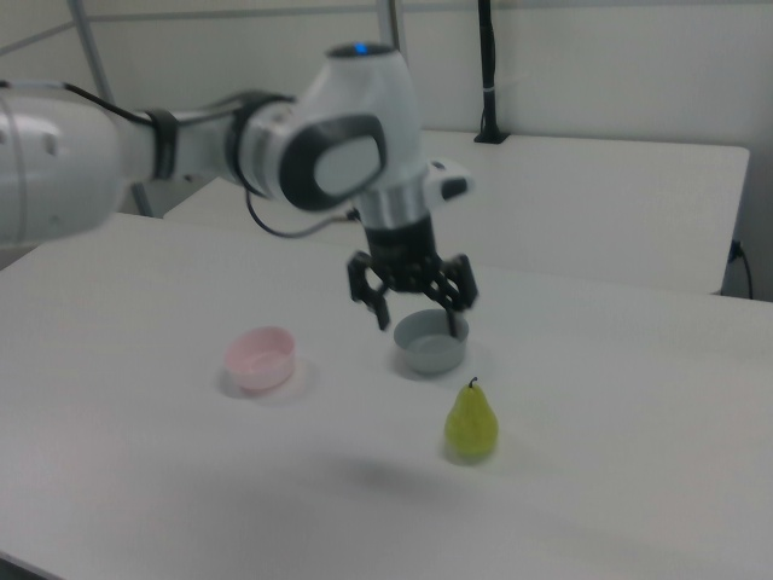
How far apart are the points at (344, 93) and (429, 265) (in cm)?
22.4
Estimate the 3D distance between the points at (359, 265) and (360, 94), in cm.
23.5
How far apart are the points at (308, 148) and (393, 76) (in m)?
0.112
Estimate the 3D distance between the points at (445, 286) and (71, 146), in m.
0.441
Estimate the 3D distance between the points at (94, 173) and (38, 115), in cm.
5.3
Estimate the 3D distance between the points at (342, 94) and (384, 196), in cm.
11.5
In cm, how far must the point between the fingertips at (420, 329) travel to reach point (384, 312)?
4.9
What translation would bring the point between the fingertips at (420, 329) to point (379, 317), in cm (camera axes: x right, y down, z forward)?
-4.9, -1.5, -0.3
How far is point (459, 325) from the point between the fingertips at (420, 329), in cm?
5.6
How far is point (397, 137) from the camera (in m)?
0.703
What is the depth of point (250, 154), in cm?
67.4
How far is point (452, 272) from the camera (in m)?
0.797
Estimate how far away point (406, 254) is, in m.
0.779
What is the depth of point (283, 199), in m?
0.669
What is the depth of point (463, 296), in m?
0.812
